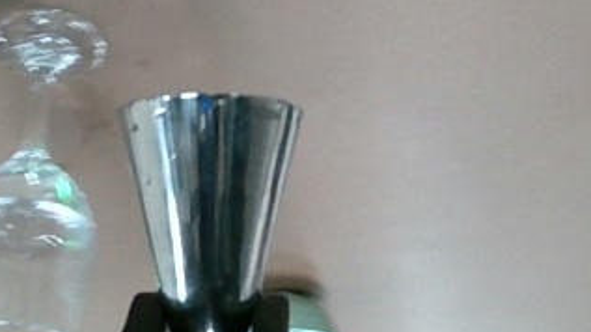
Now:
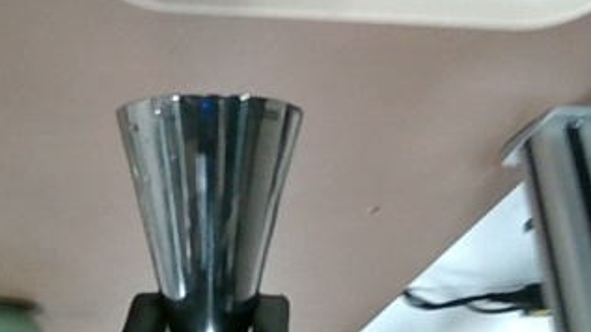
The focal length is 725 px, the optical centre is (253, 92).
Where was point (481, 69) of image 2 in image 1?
out of view
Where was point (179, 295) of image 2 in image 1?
moved
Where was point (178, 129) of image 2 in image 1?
moved
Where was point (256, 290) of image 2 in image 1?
on the gripper
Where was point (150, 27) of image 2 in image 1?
out of view
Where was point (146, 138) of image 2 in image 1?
moved
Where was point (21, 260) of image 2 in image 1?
[311, 201]
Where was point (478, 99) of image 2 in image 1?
out of view
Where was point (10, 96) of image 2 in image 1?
out of view
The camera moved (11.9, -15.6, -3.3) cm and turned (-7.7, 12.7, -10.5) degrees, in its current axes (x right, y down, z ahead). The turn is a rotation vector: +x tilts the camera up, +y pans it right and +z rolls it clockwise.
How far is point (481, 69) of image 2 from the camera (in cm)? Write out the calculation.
In image 1: out of view, so can't triangulate
Estimated depth: about 38.7 cm
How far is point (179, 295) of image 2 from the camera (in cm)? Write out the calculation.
In image 1: it moved, so can't triangulate
Estimated depth: about 14.6 cm
